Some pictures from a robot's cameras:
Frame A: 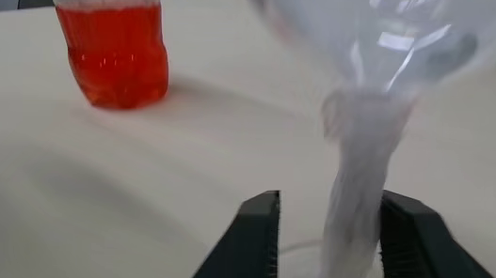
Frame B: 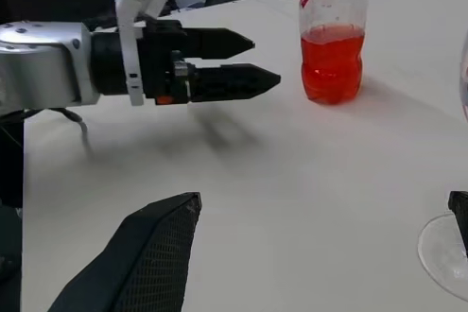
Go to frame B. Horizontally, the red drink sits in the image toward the right.
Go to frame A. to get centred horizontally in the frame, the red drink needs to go right.
